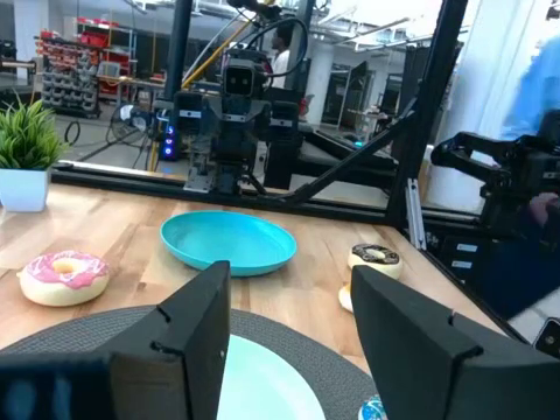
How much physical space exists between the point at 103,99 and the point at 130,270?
414.2 cm

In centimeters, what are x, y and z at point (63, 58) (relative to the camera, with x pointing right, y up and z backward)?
(-223.0, 155.6, -377.1)

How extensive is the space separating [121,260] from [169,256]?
6.0cm

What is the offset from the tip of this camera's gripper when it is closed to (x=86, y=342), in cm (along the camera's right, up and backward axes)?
(-16.7, -9.1, -19.8)

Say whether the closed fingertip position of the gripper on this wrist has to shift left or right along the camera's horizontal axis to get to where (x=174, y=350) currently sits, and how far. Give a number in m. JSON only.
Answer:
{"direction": "left", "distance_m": 0.022}

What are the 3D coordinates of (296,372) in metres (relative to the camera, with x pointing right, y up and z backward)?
(0.014, -0.135, -0.311)

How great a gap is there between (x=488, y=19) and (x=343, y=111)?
1.83m

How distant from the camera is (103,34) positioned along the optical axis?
156.68 inches

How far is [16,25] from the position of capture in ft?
12.78

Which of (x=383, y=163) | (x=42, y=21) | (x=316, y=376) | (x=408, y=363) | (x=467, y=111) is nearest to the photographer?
(x=408, y=363)

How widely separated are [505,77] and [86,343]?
2797 millimetres

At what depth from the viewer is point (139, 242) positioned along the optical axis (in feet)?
1.62

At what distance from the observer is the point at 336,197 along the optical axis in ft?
2.58

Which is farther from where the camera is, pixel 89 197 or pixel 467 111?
pixel 467 111

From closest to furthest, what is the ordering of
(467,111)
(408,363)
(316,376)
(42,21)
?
(408,363), (316,376), (467,111), (42,21)

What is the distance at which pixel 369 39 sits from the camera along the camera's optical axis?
13.045 feet

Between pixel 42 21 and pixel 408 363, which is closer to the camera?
pixel 408 363

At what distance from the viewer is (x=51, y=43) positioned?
3730 mm

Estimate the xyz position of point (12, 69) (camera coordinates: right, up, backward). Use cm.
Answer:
(-263.3, 138.3, -356.9)

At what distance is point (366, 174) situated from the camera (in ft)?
2.75

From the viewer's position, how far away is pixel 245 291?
0.44m

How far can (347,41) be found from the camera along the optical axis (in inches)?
157.17

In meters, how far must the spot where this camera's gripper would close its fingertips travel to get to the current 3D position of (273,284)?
0.37

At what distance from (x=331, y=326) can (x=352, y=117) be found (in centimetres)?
405.7

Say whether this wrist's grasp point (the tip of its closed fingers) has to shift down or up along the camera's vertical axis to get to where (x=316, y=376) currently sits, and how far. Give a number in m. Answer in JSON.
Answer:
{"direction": "down", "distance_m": 0.126}

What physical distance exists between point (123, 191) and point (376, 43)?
3.93 metres

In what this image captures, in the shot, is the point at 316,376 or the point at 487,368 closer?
the point at 487,368
